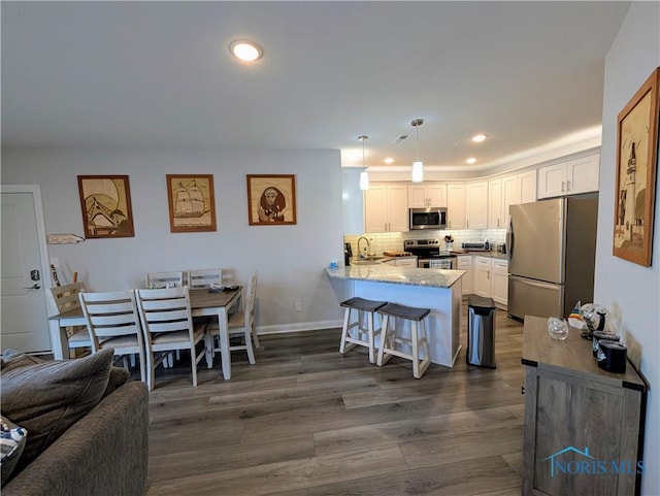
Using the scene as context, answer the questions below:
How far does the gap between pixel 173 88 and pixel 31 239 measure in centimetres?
290

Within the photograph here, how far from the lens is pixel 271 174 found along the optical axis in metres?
3.65

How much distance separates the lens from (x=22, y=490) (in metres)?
0.75

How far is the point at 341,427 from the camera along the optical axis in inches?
77.2

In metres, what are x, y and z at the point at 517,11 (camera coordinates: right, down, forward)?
(0.91, -1.15, 1.35)

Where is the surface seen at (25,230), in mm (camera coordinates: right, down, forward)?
(-3570, -205, 3242)

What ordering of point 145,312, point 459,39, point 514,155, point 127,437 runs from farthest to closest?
point 514,155 → point 145,312 → point 459,39 → point 127,437

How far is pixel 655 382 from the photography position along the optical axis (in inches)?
42.6

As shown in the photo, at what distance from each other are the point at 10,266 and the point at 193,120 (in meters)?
2.90

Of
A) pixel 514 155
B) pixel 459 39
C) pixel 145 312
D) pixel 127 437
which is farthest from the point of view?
pixel 514 155

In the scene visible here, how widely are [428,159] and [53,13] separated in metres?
4.23

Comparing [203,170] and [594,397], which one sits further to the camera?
[203,170]

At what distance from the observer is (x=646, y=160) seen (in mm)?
1154

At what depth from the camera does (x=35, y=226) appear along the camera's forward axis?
3264mm

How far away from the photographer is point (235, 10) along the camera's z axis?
1.31 metres

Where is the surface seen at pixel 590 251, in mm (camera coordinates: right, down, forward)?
(3109, 37, 3305)

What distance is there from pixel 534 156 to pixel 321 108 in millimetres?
3679

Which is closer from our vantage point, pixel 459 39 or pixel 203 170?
pixel 459 39

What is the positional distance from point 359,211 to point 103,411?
3.41 m

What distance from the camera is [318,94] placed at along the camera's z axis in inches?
84.3

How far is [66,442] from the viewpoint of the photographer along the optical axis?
3.03 ft

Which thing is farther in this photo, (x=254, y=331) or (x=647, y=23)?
(x=254, y=331)

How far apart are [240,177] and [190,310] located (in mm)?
1851
